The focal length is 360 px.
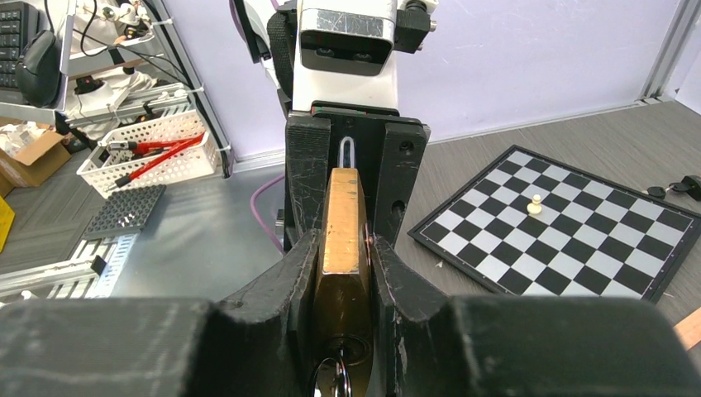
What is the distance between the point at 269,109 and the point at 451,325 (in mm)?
798

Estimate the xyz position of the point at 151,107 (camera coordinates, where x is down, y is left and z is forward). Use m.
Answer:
(-0.302, 0.657, 1.159)

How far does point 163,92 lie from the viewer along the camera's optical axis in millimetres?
1230

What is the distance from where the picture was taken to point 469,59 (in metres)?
0.756

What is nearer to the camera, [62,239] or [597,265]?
[597,265]

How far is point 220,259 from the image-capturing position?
637 millimetres

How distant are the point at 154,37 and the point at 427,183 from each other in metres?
0.581

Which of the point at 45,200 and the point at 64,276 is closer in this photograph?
the point at 64,276

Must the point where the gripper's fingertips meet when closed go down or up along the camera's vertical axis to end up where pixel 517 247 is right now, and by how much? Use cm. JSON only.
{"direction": "down", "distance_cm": 5.6}

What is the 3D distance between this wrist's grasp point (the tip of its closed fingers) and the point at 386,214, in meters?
0.047

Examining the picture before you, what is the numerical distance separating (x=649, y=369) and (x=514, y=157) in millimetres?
725

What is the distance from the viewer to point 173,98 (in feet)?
3.802

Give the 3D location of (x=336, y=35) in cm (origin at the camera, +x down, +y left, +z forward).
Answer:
(-6.9, 0.7, 14.9)

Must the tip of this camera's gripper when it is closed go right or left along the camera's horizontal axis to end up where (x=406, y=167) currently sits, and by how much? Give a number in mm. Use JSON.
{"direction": "right", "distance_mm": 31}

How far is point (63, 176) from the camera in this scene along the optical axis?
2.599 meters

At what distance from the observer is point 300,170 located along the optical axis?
18.0 cm

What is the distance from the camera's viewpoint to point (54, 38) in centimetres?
48.4

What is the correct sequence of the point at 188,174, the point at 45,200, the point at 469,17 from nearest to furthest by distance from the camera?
1. the point at 469,17
2. the point at 188,174
3. the point at 45,200

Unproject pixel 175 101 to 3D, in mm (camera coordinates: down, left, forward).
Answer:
(-320, 576, 1157)

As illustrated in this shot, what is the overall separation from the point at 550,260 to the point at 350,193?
50.0cm

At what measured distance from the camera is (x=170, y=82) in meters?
1.300

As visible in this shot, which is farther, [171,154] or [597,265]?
[171,154]

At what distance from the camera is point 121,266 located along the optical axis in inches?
26.03

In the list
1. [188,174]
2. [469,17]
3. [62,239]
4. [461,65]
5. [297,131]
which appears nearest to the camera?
[297,131]

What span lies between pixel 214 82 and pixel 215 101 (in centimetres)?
4.3

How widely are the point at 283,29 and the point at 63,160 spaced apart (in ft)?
10.946

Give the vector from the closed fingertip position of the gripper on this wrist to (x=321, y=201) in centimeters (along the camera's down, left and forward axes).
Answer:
(-1.6, 1.3, 3.4)
